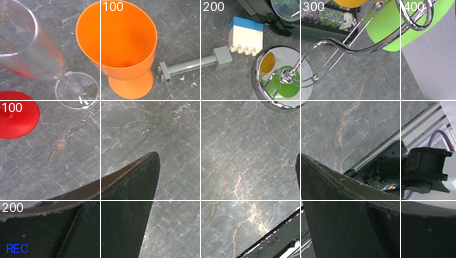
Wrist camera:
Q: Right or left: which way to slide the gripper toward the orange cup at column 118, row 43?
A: left
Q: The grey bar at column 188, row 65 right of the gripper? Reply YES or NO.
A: NO
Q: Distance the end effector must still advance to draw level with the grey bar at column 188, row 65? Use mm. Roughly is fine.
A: 283 mm
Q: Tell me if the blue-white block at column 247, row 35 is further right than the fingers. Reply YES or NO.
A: YES
